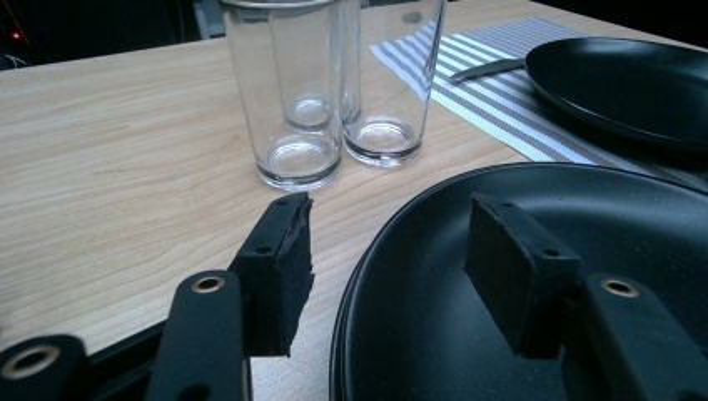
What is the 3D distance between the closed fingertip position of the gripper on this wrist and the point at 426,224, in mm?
62

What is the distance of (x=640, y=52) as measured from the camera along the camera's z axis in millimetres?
363

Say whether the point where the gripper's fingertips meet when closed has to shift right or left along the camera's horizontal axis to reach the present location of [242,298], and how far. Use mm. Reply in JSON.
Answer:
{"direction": "left", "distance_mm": 31}

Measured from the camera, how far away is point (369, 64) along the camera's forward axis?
205 millimetres

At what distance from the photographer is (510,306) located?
0.08m

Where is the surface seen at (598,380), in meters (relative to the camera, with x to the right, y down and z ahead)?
(0.041, 0.030, 0.060)

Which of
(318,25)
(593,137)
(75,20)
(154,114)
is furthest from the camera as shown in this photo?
(75,20)

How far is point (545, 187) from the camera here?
7.59 inches

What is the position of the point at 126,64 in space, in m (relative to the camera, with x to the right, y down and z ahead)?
(-0.245, -0.147, 0.385)

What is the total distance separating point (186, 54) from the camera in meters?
0.41

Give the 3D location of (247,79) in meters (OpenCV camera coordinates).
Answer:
(-0.056, -0.063, 0.188)

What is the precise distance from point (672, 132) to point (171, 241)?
365 mm

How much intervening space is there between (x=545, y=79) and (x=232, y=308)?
357 mm

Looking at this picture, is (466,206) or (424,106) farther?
(424,106)

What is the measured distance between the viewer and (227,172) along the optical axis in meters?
0.25

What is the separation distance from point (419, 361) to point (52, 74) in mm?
441

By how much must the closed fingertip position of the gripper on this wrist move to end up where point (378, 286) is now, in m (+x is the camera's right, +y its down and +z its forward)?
(-0.001, 0.026, 0.029)

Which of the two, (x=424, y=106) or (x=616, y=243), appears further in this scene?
(x=424, y=106)

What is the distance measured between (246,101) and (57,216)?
13.4 centimetres

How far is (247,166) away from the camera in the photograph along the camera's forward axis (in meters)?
0.25

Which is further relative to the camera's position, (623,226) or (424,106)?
(424,106)

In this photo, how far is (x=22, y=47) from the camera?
1391mm

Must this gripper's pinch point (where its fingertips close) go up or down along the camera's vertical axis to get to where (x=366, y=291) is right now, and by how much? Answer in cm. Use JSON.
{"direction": "down", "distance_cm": 2.6}

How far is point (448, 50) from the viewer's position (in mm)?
424

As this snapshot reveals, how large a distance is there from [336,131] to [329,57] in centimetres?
4.7

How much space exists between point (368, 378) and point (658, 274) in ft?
0.48

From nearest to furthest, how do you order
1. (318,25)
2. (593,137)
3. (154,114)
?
(318,25)
(593,137)
(154,114)
